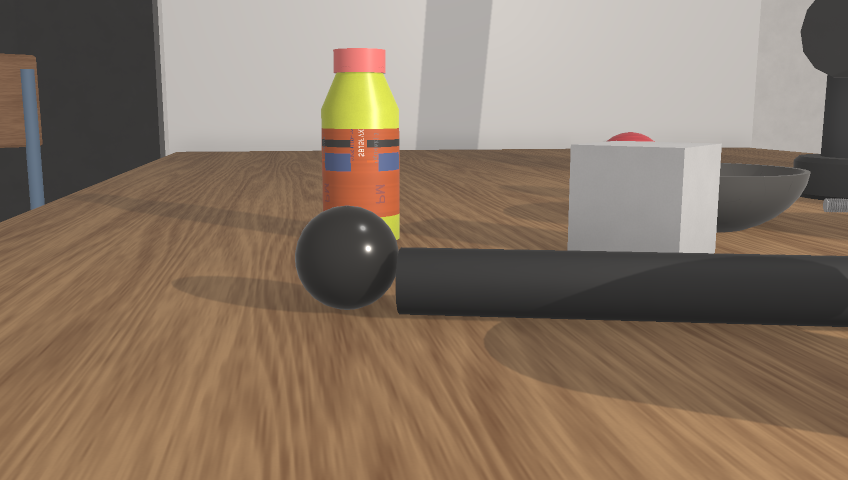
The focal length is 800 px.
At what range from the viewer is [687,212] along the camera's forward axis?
0.384 metres

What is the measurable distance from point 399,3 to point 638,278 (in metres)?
1.215

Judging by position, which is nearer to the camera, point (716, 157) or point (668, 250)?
point (668, 250)

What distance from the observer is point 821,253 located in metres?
0.426

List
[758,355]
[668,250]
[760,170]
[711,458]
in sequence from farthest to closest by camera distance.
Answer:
1. [760,170]
2. [668,250]
3. [758,355]
4. [711,458]

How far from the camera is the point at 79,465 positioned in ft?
0.569

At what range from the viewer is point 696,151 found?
1.265 ft

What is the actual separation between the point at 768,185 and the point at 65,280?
378 millimetres

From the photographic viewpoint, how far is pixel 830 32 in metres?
0.655

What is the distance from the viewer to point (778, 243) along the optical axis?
1.499ft

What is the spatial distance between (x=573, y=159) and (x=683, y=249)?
0.070m

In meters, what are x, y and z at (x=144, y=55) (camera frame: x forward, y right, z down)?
(2.357, -0.828, -0.547)

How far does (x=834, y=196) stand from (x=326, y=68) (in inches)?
37.06

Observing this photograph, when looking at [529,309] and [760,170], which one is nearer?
[529,309]

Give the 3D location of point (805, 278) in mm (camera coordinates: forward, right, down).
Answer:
(270, 130, 13)

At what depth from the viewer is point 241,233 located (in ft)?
1.612

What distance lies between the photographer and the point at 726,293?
0.893 feet
